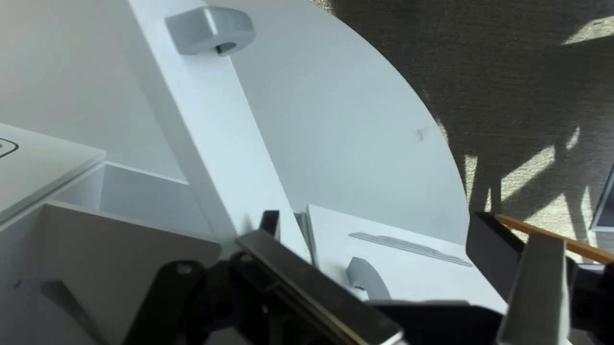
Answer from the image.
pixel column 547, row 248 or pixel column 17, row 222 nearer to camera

pixel column 547, row 248

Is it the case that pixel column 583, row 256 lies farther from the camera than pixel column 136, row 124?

yes

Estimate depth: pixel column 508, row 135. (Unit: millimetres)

1290

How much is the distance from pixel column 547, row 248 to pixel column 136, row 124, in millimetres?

475

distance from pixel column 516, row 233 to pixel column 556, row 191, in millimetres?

241

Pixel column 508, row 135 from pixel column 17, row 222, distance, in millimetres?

1409

